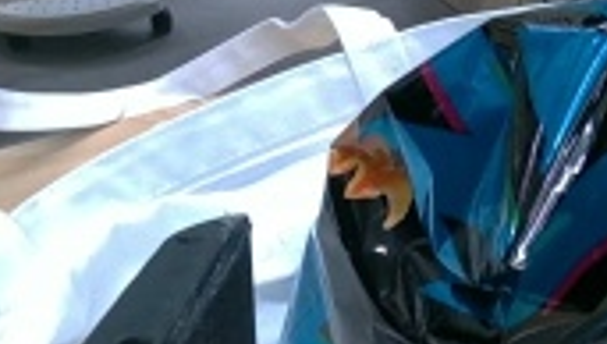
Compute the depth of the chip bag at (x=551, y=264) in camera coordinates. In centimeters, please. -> ~12.8cm
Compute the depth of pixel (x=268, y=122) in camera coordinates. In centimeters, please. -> ~33.1cm
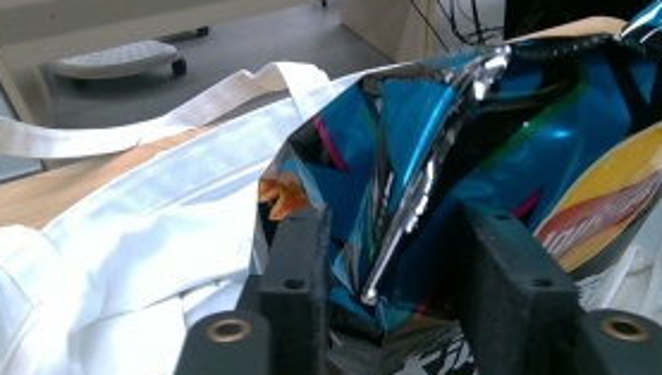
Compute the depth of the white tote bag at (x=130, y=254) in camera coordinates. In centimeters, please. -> ~26.5cm
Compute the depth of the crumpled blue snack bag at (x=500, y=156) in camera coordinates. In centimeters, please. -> ~10.9cm
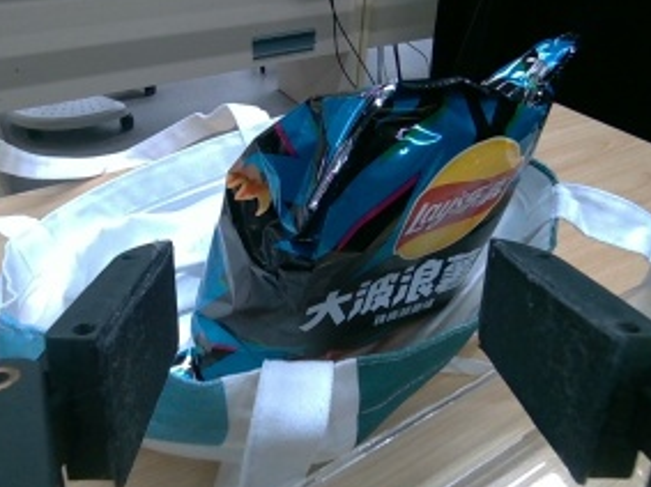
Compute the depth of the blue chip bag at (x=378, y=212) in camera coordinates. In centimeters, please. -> ~16.7cm
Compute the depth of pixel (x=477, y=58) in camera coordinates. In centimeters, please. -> ~150.4cm
